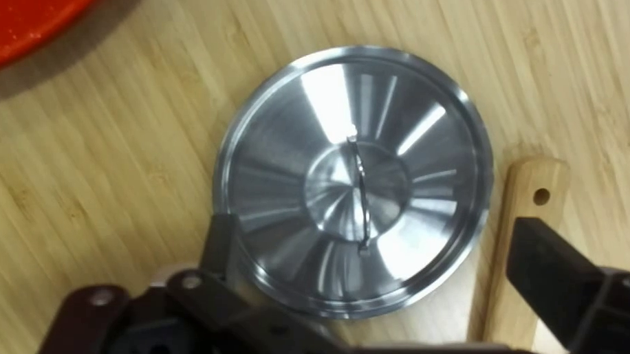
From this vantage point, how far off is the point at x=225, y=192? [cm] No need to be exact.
It's 21cm away.
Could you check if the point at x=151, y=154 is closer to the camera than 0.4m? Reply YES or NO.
YES
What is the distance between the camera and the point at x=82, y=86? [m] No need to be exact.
That's 0.20m.
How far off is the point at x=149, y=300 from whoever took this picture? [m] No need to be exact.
The point at x=149, y=300 sits about 0.11m away.
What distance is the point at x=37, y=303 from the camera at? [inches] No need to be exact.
Around 9in.
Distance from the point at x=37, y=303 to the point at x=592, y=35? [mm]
They're about 270mm apart.
